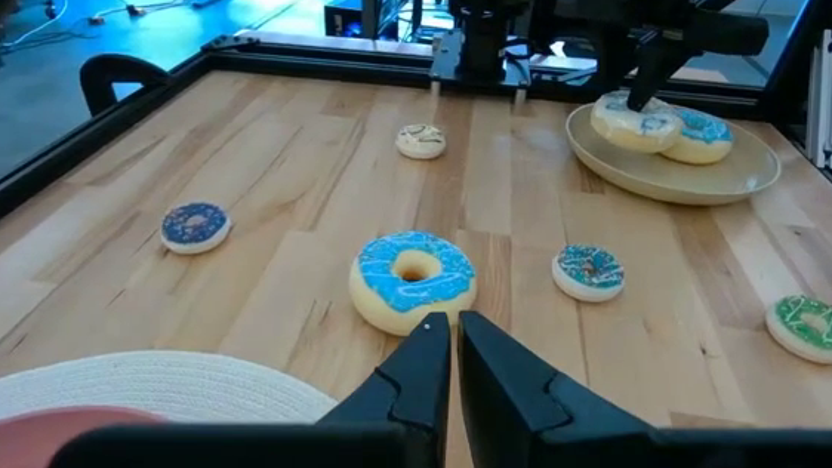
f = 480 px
From the camera's viewpoint, the farther of the white donut at 585,267 and the small blue donut at 404,293 is the white donut.
A grasp on the white donut at 585,267 requires a jaw opening of about 4.9 centimeters.
The physical width of the small blue donut at 404,293 comes out to 6.8 centimeters.
The segment joining the white donut at 585,267 and the small blue donut at 404,293 has a length of 13.5 centimeters.
